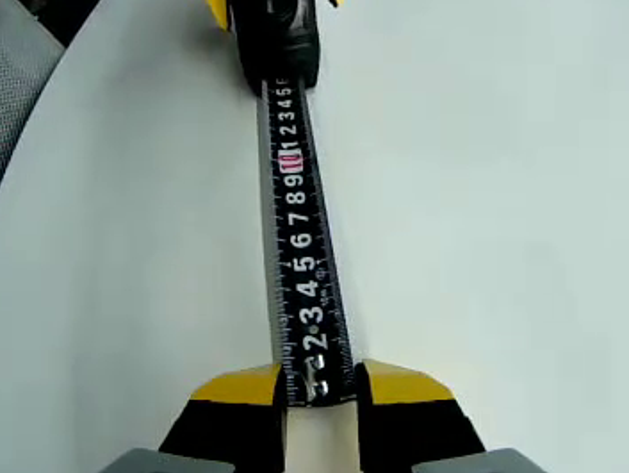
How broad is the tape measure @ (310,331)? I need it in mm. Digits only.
23
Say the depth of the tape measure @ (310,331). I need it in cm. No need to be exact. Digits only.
12
